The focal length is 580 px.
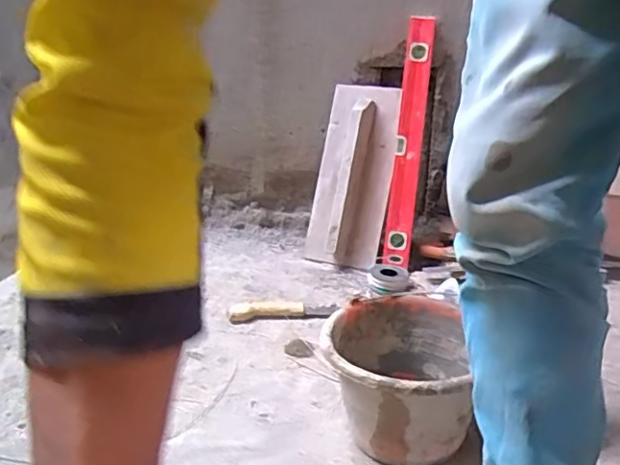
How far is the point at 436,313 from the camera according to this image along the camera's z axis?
2.848ft

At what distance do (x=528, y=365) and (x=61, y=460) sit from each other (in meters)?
0.359

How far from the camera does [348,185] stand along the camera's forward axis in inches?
51.89

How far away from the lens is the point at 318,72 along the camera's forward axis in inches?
52.69

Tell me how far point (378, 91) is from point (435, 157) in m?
0.226

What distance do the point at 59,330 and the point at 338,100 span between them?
3.961ft

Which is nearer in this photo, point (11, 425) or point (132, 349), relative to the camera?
point (132, 349)

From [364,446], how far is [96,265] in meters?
0.631

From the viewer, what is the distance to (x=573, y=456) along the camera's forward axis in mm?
477

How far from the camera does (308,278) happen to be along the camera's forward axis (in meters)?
1.305

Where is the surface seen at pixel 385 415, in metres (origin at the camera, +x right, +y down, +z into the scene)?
(0.092, 0.223, 0.709)

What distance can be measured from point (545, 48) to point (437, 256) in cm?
96.8

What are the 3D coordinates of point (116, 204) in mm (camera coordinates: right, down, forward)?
(-82, -12, 247)

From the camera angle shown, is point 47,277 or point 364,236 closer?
point 47,277

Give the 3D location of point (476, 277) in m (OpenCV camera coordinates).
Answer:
(0.133, 0.036, 0.462)

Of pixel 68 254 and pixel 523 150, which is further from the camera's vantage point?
pixel 523 150

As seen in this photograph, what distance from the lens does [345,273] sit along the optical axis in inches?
51.72

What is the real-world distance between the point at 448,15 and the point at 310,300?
2.289ft

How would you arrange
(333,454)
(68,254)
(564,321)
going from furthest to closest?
(333,454), (564,321), (68,254)

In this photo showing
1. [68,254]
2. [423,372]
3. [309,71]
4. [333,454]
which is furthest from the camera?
[309,71]

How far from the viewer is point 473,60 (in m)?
0.464

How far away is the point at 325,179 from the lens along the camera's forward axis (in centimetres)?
139.3

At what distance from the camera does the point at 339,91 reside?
4.532ft
